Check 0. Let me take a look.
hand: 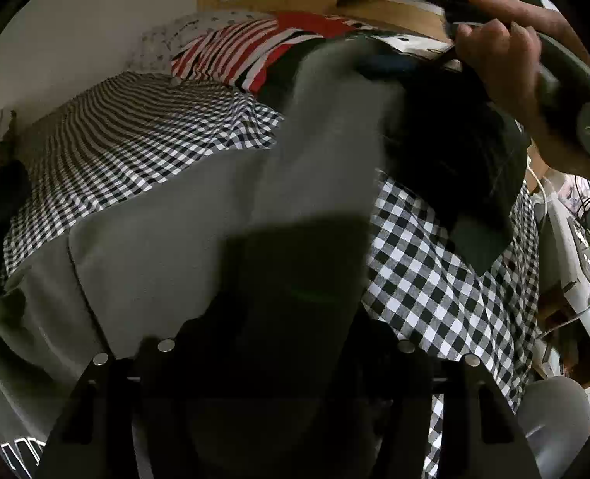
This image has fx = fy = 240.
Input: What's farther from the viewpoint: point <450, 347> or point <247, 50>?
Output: point <247, 50>
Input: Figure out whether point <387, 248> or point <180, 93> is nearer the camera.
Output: point <387, 248>
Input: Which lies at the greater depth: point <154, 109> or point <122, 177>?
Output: point <154, 109>
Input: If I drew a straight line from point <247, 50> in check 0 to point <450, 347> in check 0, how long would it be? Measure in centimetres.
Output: 47.0 centimetres
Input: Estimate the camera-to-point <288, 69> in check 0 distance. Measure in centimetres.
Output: 25.7 centimetres
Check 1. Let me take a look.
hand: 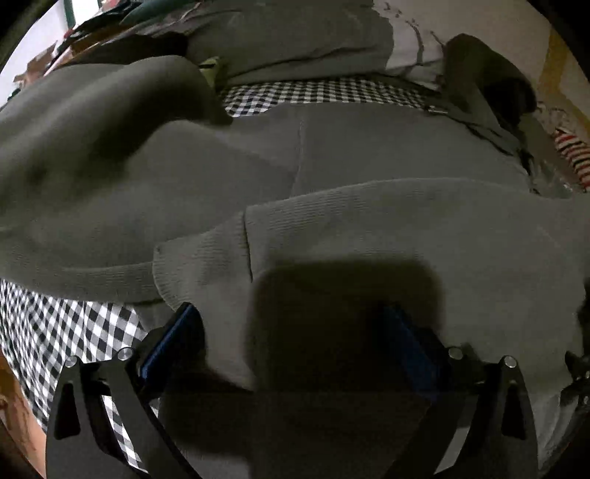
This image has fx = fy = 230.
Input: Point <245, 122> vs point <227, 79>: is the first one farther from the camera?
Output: no
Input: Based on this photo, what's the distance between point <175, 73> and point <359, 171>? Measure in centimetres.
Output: 16.3 centimetres
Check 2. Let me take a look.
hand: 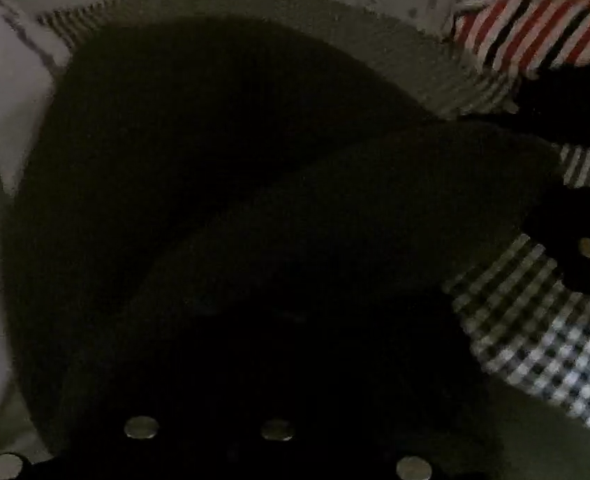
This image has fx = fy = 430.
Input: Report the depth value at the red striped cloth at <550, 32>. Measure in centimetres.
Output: 47.5 centimetres
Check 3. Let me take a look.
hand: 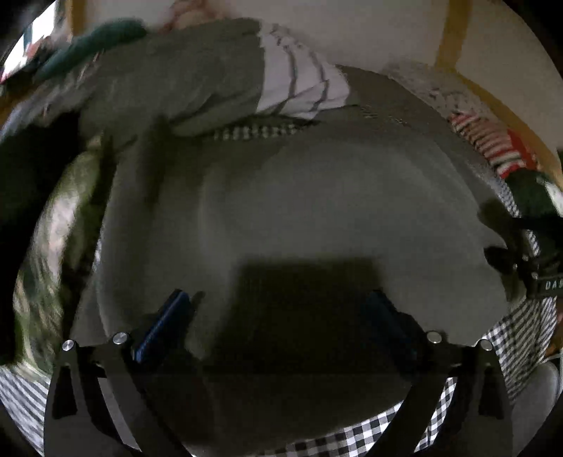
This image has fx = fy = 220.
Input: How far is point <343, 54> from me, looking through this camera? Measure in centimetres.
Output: 77.0 centimetres
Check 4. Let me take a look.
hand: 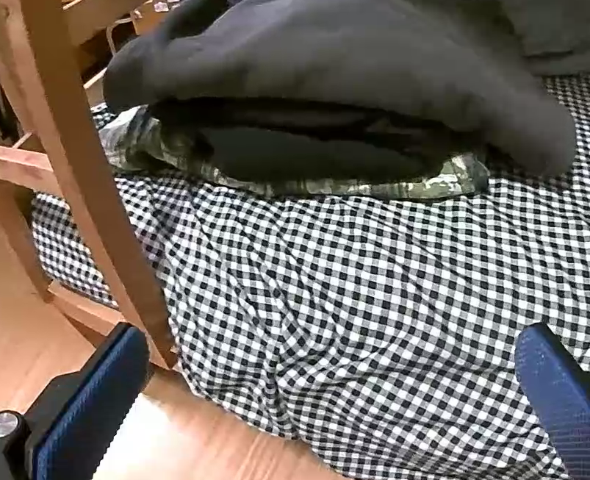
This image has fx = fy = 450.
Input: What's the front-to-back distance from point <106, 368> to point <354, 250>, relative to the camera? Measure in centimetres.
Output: 36.4 centimetres
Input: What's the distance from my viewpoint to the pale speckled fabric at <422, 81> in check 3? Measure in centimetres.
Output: 64.7 centimetres
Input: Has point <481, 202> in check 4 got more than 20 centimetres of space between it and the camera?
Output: yes
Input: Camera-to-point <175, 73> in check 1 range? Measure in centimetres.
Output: 11.9 centimetres
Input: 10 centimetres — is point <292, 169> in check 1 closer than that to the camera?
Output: no
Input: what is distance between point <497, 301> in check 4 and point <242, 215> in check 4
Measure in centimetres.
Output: 29.2 centimetres
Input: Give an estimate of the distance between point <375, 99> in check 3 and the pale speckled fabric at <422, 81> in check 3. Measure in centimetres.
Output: 46.7 centimetres
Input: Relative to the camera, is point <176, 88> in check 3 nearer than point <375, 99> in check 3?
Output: yes
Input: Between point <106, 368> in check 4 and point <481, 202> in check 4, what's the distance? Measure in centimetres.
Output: 45.1 centimetres
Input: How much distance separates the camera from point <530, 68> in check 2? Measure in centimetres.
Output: 49.3 centimetres
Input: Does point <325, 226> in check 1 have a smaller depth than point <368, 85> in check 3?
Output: yes
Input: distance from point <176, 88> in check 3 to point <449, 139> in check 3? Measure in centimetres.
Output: 74.7 centimetres
